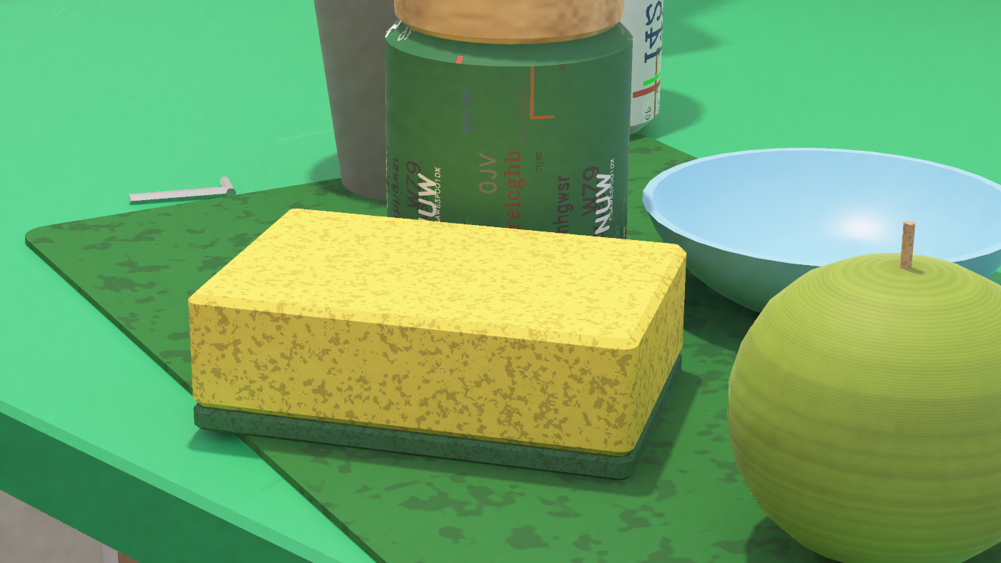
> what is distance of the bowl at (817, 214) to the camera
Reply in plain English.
The estimated depth of the bowl at (817, 214) from the camera is 25.4 inches.
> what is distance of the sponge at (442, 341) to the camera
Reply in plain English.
The estimated depth of the sponge at (442, 341) from the camera is 19.3 inches.
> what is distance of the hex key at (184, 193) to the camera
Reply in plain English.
The estimated depth of the hex key at (184, 193) from the camera is 27.4 inches.
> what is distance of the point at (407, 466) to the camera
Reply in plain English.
The estimated depth of the point at (407, 466) from the camera is 19.6 inches.
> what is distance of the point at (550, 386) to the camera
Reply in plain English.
The estimated depth of the point at (550, 386) from the camera is 19.1 inches.
